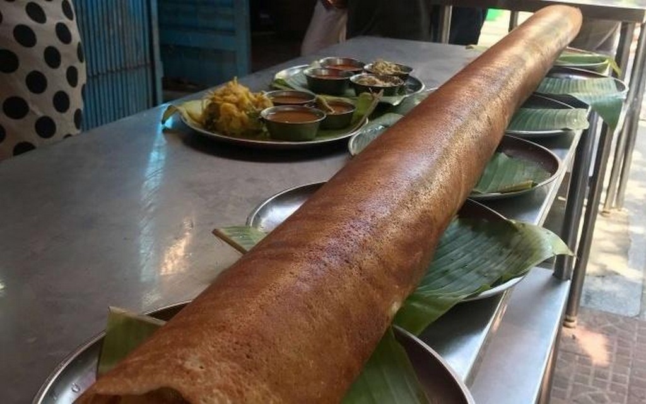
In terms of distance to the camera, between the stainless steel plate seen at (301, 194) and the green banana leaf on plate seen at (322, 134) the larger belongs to the green banana leaf on plate.
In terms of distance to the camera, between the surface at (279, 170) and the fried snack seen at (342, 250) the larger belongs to the surface at (279, 170).
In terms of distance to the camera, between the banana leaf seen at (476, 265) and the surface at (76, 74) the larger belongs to the surface at (76, 74).
